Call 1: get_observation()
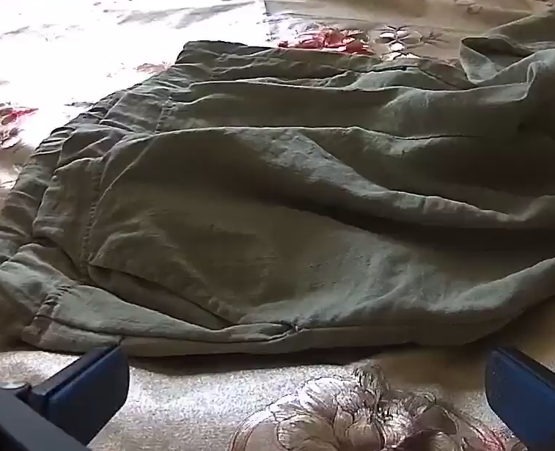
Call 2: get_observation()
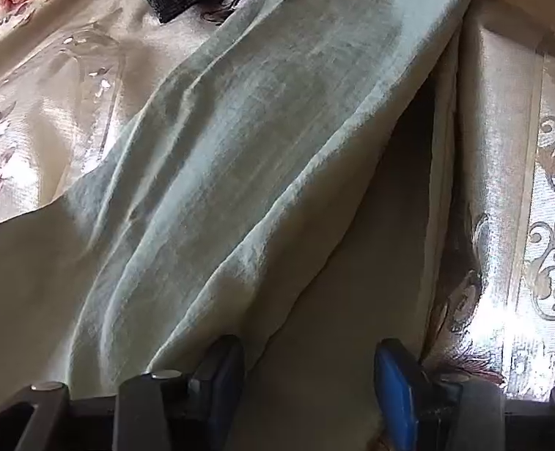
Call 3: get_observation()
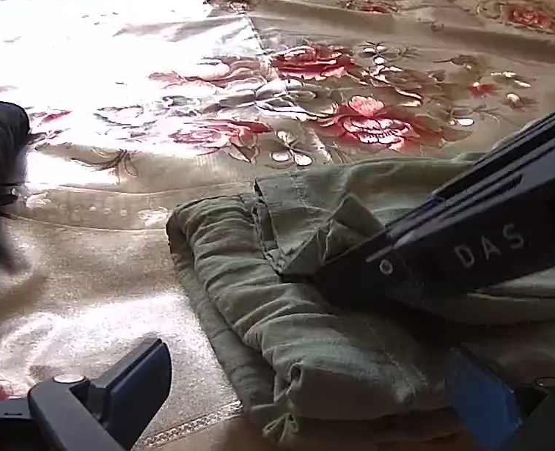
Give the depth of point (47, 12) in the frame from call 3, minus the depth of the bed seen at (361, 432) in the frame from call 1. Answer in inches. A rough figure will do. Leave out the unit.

24

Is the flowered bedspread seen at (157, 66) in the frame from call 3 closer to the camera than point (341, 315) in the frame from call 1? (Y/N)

N

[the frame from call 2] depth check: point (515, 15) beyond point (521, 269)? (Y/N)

Y

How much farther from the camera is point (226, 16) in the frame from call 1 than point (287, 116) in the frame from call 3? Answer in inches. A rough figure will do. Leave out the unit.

6

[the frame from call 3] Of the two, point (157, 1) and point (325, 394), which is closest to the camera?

point (325, 394)

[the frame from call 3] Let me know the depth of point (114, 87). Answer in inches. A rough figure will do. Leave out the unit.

20

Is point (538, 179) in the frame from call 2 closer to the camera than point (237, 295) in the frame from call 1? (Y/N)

Y

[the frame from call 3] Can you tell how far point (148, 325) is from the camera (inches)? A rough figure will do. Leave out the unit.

10

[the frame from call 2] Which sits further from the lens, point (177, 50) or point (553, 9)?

point (177, 50)

